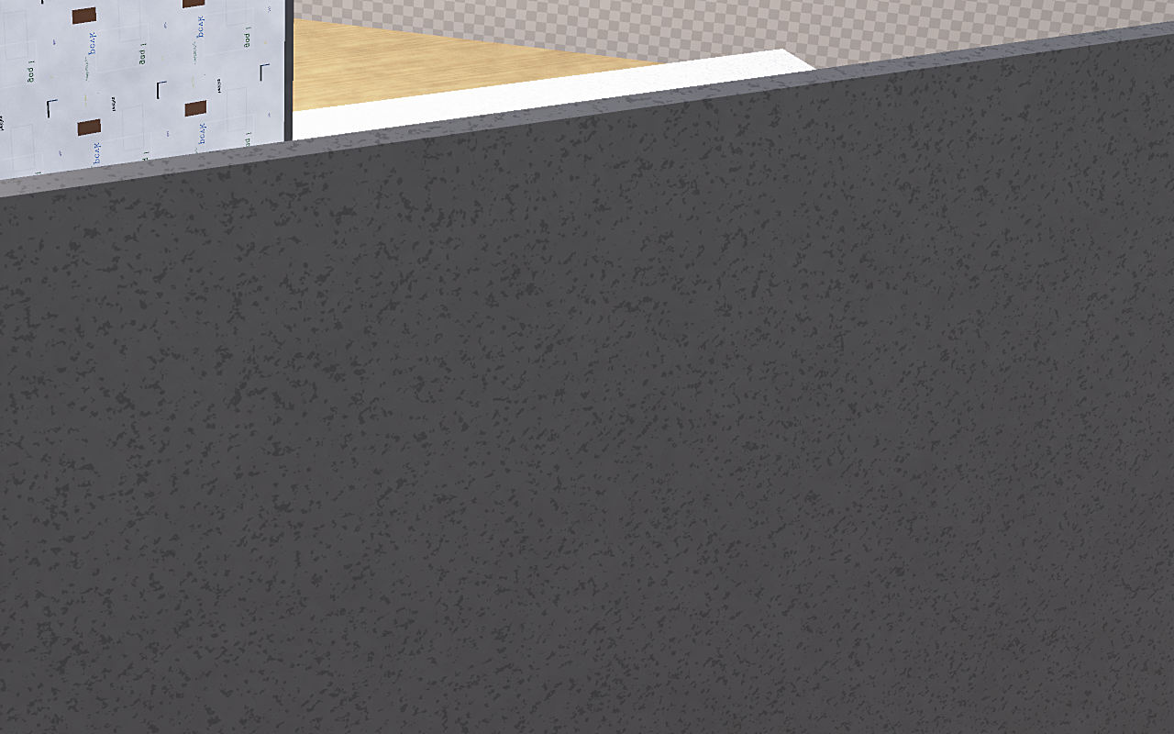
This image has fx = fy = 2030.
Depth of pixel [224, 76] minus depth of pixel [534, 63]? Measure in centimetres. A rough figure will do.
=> Roughly -304 centimeters
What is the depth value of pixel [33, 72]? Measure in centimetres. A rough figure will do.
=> Roughly 160 centimeters
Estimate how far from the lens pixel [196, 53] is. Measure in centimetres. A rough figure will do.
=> Roughly 168 centimeters
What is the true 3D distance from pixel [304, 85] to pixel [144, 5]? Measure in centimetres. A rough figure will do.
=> Roughly 292 centimeters
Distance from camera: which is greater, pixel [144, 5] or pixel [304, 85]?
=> Pixel [304, 85]
